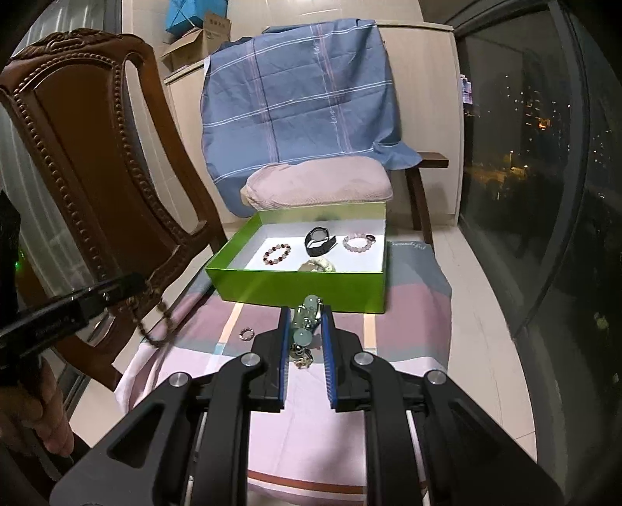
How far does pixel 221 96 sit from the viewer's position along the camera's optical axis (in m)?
0.94

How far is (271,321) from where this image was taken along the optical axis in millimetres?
334

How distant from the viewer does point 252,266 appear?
1.516 feet

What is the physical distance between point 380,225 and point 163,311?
42.1 centimetres

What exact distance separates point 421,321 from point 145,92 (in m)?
0.61

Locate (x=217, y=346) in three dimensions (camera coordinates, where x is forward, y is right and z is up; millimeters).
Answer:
(309, -129, -135)

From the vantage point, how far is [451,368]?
57.2 centimetres

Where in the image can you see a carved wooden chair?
(89, 156)

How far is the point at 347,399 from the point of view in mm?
62

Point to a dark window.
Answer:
(544, 175)

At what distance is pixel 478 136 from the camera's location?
79.9 centimetres

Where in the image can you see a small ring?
[246,334]

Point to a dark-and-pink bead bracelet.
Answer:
[277,253]

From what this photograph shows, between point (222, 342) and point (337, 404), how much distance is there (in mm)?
297

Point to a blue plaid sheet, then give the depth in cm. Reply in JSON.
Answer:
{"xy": [303, 97], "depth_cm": 91.7}

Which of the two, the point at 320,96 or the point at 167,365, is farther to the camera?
the point at 320,96

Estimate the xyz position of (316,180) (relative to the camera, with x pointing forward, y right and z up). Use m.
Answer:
(0.585, 0.023, 0.183)

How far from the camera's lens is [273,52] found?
802 millimetres

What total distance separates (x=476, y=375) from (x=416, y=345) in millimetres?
540

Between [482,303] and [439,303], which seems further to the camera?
[482,303]

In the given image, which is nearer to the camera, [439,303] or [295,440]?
[295,440]

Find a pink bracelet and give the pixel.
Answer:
(360, 242)

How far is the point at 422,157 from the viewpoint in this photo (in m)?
0.84
